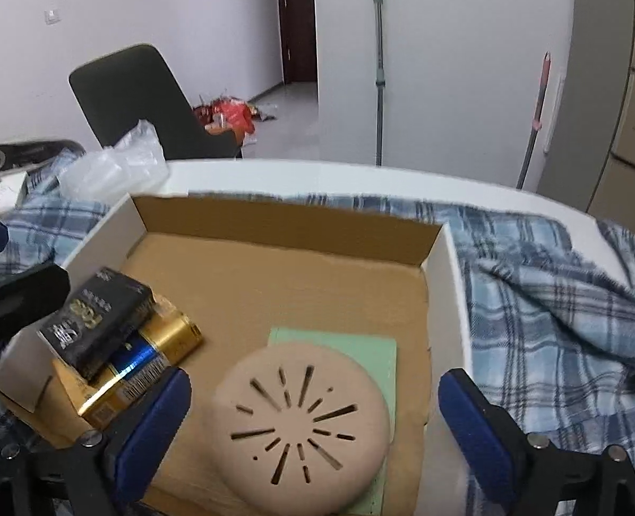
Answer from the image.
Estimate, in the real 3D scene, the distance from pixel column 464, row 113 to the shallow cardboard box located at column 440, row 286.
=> Approximately 1.155 metres.
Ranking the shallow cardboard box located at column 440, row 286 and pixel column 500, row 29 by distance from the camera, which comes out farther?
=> Pixel column 500, row 29.
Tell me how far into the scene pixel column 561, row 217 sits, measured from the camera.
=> Approximately 0.288 metres.
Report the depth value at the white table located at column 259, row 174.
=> Approximately 0.344 metres.
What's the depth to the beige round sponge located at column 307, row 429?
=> Approximately 0.123 metres.
